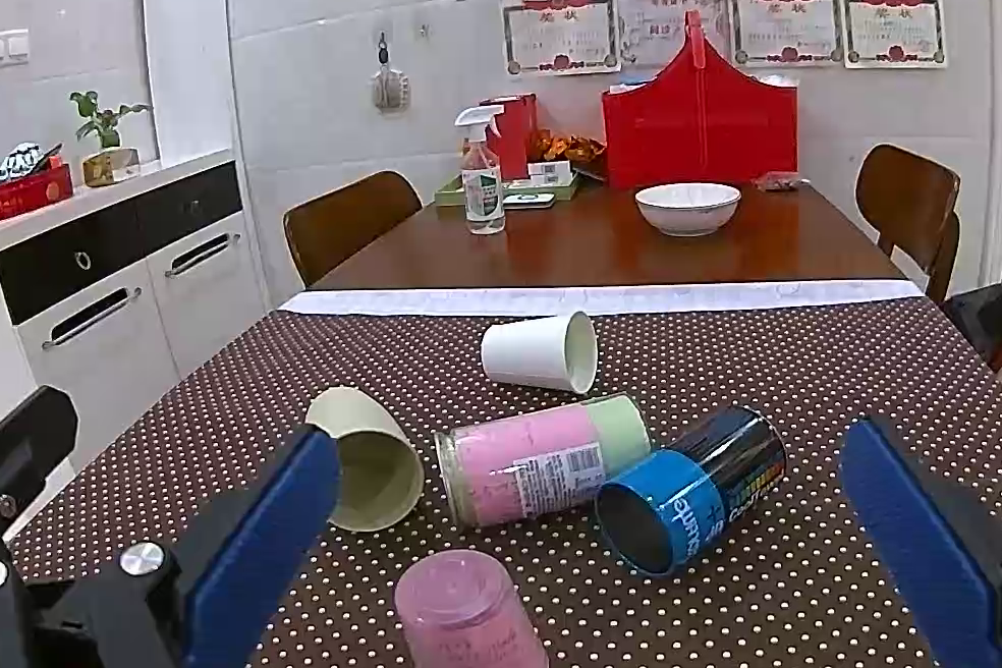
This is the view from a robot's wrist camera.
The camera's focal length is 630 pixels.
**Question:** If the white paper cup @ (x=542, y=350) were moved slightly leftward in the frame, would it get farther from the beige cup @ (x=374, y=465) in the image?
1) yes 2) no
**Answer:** 2

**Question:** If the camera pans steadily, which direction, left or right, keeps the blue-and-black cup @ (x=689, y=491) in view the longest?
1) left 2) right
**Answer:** 2

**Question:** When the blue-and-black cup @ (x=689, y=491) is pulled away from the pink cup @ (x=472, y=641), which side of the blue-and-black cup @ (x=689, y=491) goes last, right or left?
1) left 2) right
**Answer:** 1

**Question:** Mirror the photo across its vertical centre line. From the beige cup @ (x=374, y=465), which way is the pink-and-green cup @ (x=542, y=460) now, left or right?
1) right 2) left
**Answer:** 2

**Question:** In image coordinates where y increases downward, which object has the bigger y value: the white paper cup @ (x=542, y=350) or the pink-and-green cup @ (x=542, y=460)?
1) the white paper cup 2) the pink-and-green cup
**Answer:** 2

